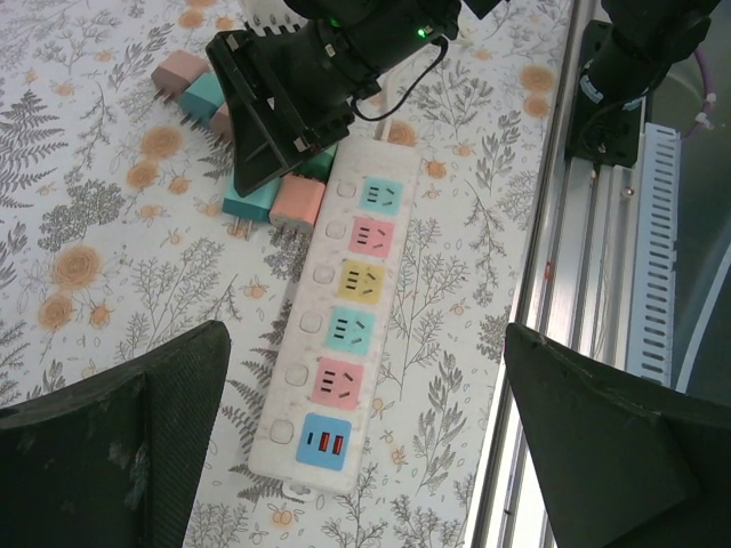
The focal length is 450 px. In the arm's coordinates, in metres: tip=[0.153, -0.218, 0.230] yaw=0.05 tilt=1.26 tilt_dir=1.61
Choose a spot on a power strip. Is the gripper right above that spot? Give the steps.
Power strip: pixel (344, 331)
Spot straight below the gripper: (363, 401)
Offset right in the image ≈ -0.015 m
Offset up in the image ≈ 0.053 m
Image right, in the arm's axes = (cos(yaw), sin(yaw)) = (cos(0.05), sin(0.05)) = (0.999, 0.050)
Image up, in the arm's axes = (-sin(yaw), cos(yaw)) = (-0.050, 0.999)
Move = offset right × image right + offset up × image up = -0.015 × (0.999, 0.050) + 0.053 × (-0.050, 0.999) = (-0.018, 0.052) m
New position = tip + move = (0.153, -0.218) + (-0.018, 0.052) = (0.135, -0.166) m
Length of the move = √((-0.018)² + 0.052²) = 0.055 m
Lined up (within 0.02 m)? 0.055 ≥ 0.02, so no
